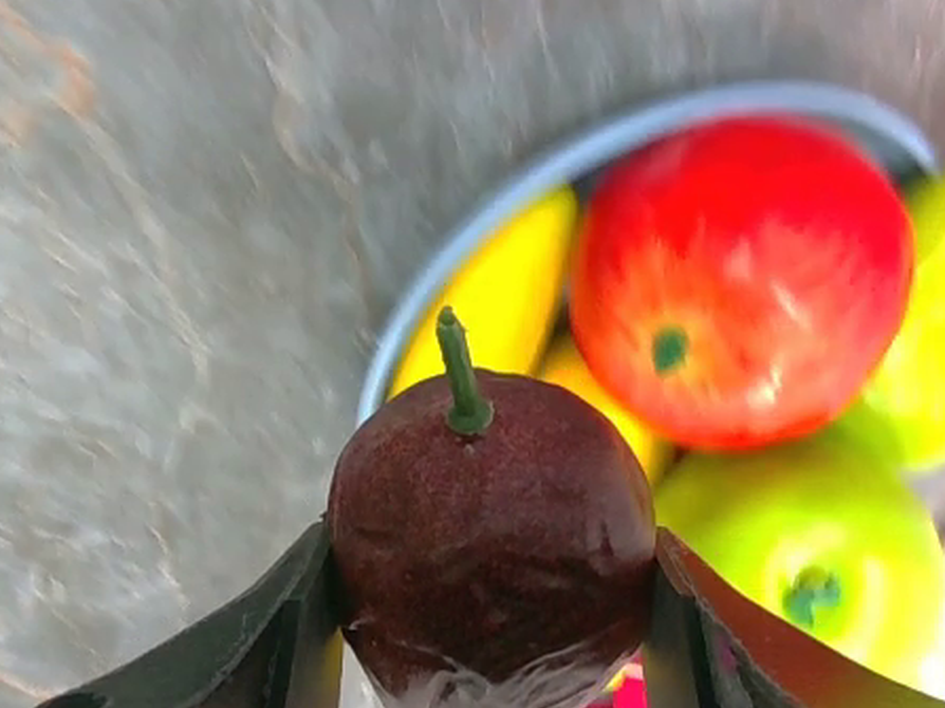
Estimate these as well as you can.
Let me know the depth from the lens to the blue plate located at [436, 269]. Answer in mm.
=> 197
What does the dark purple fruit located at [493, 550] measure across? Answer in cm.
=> 5.3
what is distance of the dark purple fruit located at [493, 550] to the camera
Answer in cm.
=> 11.2
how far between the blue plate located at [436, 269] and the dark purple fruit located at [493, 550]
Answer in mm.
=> 102
